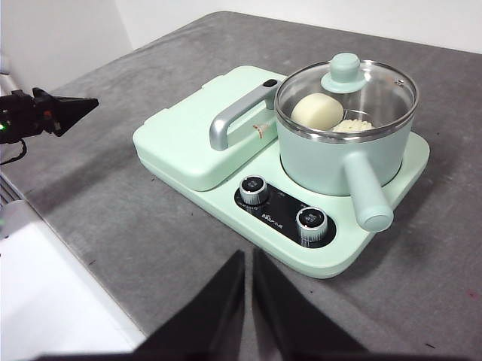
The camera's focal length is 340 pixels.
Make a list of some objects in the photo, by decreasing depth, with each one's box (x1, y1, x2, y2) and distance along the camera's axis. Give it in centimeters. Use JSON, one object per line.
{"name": "cream-colored round food", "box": [291, 93, 343, 130], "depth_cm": 41.1}
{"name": "glass pot lid", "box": [275, 53, 419, 143], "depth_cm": 40.6}
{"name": "mint green electric cooker", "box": [133, 54, 429, 278], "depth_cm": 40.1}
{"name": "cream-colored round food", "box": [331, 120, 374, 132], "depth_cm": 38.7}
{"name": "mint green pot", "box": [274, 54, 419, 232], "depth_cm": 34.1}

